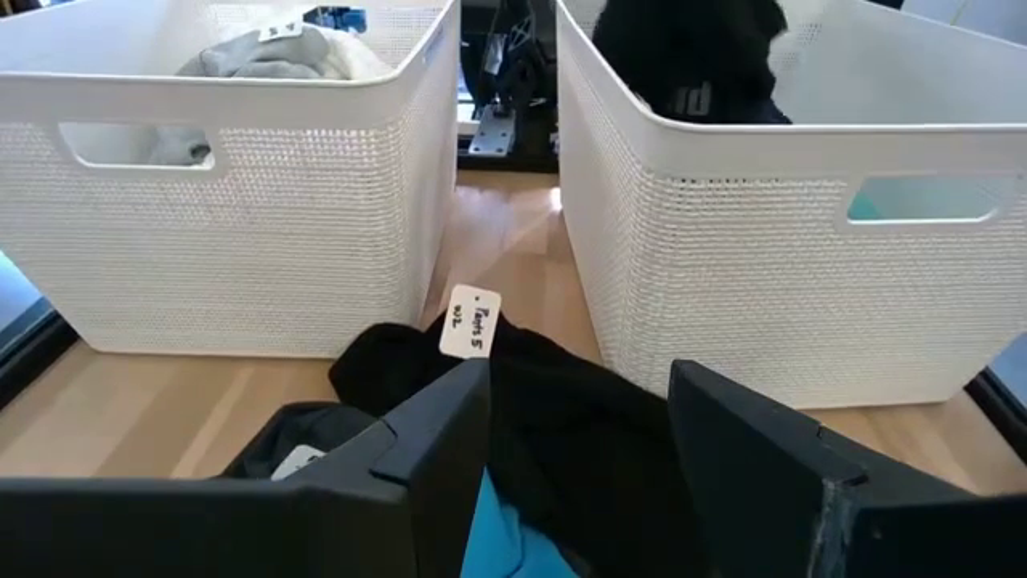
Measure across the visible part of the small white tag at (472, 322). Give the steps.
True size ≈ 3.4 cm
Edges: (446, 317), (494, 328)
Size in pixels = sqrt((494 - 446)^2 + (328 - 317)^2) = 49 px
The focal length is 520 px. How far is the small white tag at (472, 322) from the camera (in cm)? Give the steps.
Distance = focal length * true size / size in pixels = 520 * 3.4 / 49 = 36.1 cm
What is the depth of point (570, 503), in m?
0.297
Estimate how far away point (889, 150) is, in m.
0.232
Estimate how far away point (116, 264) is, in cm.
34.1
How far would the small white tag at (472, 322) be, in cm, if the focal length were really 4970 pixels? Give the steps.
Distance = focal length * true size / size in pixels = 4970 * 3.4 / 49 = 344.9 cm
